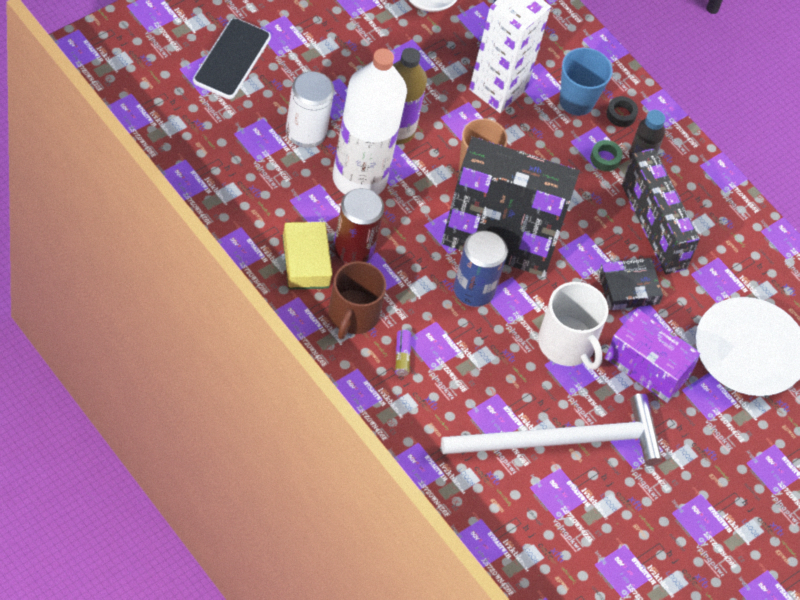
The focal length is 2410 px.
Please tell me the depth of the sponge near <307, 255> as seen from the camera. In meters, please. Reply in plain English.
The sponge near <307, 255> is at a depth of 3.70 meters.

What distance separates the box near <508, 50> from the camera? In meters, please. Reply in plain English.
Looking through the camera, the box near <508, 50> is about 3.82 meters away.

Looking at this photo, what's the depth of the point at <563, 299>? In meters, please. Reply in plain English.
From the lens, the point at <563, 299> is about 3.70 meters away.

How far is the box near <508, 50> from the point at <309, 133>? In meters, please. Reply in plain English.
The distance from the box near <508, 50> to the point at <309, 133> is 0.34 meters.

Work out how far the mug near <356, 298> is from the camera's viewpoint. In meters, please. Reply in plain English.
The camera is separated from the mug near <356, 298> by 3.72 meters.

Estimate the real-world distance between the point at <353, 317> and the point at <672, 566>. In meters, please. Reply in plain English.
The point at <672, 566> lies at a distance from the point at <353, 317> of about 0.60 meters.

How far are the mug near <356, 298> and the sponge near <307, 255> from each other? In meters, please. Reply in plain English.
The vector from the mug near <356, 298> to the sponge near <307, 255> has a length of 0.10 meters.

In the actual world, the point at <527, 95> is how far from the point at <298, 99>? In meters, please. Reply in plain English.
The point at <527, 95> and the point at <298, 99> are 0.43 meters apart.

